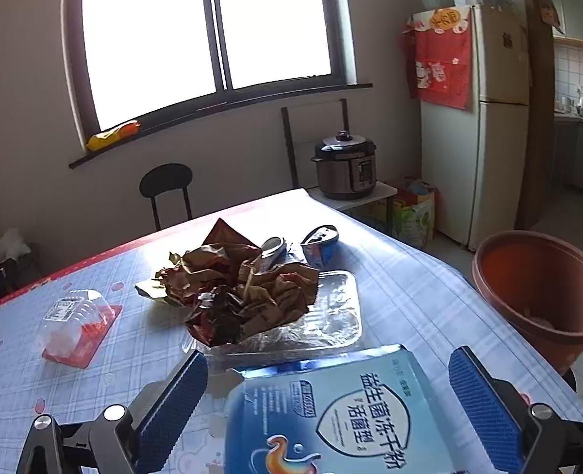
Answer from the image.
point (346, 64) or the brown pot at (546, 291) farther away: Point (346, 64)
distance the table at (405, 272) to the blue carton at (338, 432): 195 millimetres
point-to-point distance point (306, 249)–the brown pot at (546, 291): 465 millimetres
